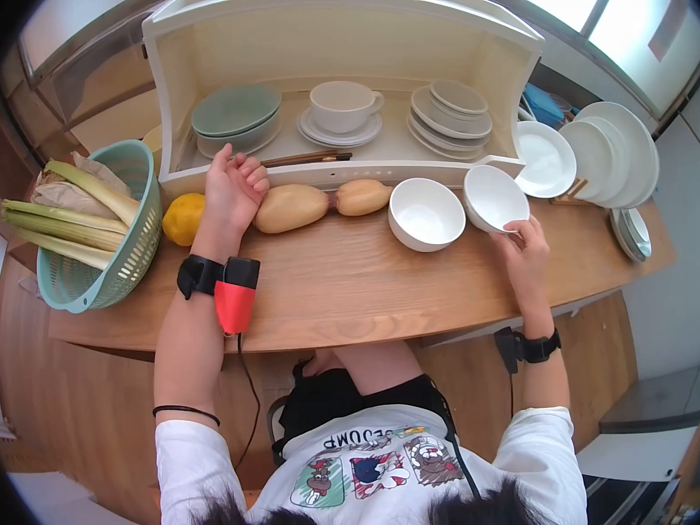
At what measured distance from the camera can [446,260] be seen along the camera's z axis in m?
0.353

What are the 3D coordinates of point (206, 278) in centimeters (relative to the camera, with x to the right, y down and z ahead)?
(-15.2, 1.7, 25.7)

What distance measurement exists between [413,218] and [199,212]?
28.4cm

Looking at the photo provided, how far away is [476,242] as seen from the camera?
1.219 feet

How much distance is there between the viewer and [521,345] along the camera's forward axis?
313 millimetres

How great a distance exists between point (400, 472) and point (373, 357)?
304 millimetres

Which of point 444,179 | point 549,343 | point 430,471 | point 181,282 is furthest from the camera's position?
point 444,179

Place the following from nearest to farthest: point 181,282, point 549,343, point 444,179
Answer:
1. point 181,282
2. point 549,343
3. point 444,179

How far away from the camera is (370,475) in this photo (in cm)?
21.9

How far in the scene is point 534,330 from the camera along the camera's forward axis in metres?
0.285

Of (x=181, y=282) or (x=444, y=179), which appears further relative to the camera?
(x=444, y=179)

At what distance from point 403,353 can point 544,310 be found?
0.975 ft

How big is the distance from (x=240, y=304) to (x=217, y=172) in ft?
0.480

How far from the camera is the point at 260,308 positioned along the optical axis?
11.98 inches

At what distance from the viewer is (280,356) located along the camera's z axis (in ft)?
3.170

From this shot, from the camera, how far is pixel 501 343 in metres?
0.339

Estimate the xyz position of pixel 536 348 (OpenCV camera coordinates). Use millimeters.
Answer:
(249, 116, 287)

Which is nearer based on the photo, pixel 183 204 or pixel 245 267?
pixel 245 267

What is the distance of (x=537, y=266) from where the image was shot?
0.280m

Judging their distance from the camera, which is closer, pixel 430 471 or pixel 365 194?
pixel 430 471

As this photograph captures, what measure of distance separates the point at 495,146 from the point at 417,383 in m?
0.633

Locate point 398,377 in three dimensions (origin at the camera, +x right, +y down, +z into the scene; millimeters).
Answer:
(92, 222, 482)

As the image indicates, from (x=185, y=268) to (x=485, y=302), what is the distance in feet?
1.234
